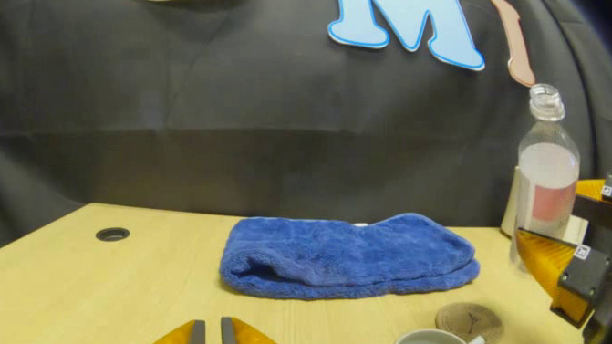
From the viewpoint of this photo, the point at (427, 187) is 58.9 cm away.
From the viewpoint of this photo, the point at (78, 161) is 47.8 cm away.
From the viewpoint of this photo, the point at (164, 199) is 52.7 cm away.
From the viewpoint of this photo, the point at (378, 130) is 55.8 cm away.
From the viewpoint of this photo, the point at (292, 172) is 54.8 cm away.
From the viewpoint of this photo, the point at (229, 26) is 49.2 cm away.
